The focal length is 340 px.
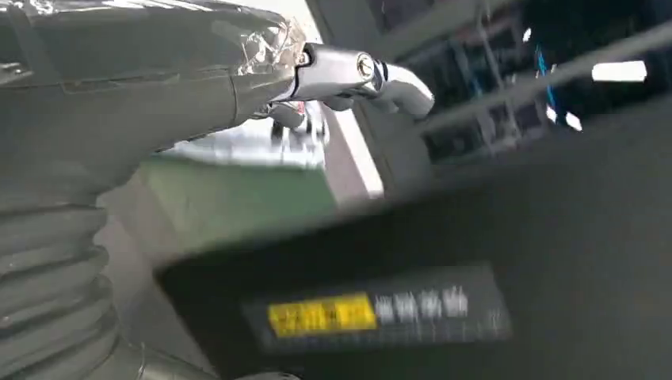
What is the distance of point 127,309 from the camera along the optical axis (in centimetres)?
30.3

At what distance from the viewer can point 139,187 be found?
1.129ft

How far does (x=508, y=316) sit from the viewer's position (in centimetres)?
20.4

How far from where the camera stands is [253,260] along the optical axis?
0.260 meters

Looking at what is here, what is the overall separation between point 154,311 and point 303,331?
159 millimetres

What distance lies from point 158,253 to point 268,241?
159 millimetres

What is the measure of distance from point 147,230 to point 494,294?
319 mm

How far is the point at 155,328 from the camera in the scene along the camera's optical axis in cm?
31.8

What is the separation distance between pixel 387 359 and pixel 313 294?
71 mm

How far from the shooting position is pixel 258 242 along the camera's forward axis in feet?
0.859

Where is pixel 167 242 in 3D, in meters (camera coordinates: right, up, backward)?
(-0.183, -0.054, -0.356)

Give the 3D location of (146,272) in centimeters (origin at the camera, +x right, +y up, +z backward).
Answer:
(-18.9, -7.9, -32.6)

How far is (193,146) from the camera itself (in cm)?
43.5

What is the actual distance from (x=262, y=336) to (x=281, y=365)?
3.0 centimetres

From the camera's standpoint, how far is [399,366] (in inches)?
9.57

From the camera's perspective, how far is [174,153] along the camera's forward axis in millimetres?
419

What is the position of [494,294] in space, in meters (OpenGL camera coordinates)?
(0.091, -0.062, -0.202)
